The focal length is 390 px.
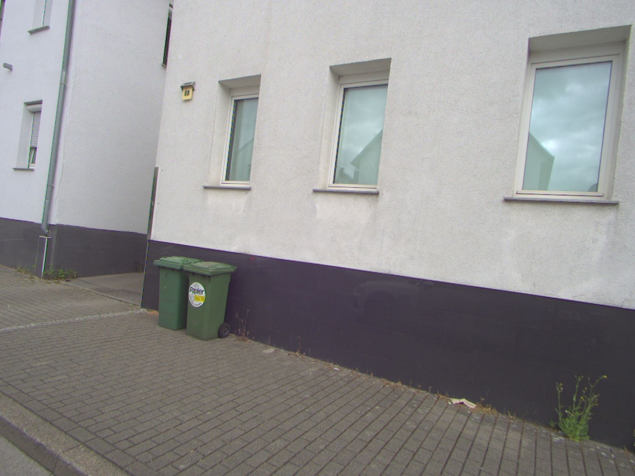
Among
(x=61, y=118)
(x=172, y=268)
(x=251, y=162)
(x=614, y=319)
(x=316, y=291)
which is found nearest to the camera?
(x=614, y=319)

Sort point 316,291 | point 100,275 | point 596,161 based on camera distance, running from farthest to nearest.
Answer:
1. point 100,275
2. point 316,291
3. point 596,161

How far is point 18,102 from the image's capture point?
8.63 m

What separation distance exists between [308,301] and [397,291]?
1.09 metres

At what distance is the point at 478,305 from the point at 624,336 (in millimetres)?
1129

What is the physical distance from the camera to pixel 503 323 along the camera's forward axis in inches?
145

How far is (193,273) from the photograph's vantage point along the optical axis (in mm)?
4858

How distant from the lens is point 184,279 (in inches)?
201

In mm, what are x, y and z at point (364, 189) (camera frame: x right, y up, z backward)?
(564, 558, -4766)

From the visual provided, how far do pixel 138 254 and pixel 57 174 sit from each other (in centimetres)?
243

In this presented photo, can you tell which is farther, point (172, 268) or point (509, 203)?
point (172, 268)

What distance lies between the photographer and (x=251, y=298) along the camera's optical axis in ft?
16.8

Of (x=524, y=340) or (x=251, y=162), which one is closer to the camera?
(x=524, y=340)

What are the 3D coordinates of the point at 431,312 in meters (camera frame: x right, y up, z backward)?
(1.16, -0.73, -4.00)

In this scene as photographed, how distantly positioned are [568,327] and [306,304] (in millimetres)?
2652

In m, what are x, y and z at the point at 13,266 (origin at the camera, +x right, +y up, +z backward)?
(-6.58, -0.60, -8.30)

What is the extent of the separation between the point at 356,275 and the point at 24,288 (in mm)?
5999

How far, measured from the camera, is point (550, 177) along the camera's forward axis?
3.89m

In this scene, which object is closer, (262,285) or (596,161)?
(596,161)

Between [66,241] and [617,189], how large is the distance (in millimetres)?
8825

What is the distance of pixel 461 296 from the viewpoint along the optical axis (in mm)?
3884

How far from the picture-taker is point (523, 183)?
402cm

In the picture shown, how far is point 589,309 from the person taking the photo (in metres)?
3.39
